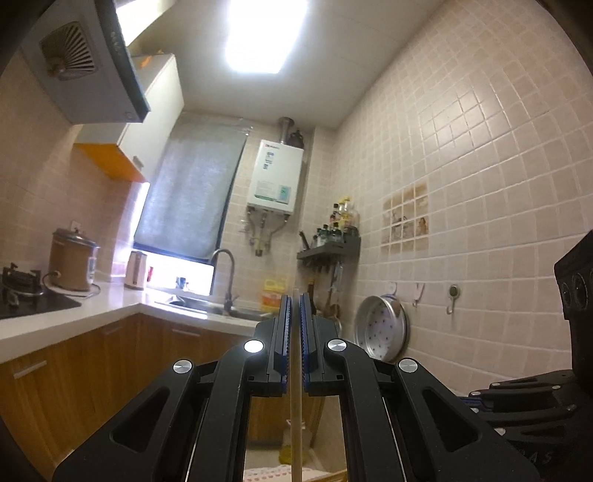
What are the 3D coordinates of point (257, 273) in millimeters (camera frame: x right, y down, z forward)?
(-287, 202, 1628)

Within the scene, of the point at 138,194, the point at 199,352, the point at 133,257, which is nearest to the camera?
the point at 199,352

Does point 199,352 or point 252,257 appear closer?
point 199,352

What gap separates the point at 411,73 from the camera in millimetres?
763

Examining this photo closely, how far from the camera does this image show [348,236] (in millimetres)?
1112

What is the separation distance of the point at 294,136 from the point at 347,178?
0.722m

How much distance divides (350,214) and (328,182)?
58.2 centimetres

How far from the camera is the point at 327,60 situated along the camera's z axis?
1.067 m

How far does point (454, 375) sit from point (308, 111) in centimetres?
186.6

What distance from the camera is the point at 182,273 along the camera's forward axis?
1.528 meters

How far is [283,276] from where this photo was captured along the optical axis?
1.667 meters

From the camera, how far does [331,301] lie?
112.1 centimetres

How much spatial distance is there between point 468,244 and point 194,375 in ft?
2.172

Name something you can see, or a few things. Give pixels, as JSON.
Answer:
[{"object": "pale wooden chopstick", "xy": [295, 426]}]

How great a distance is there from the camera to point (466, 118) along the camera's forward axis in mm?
494

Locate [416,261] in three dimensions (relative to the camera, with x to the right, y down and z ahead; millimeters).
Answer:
(405, 56, 698)

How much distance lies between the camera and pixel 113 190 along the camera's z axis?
116.5cm
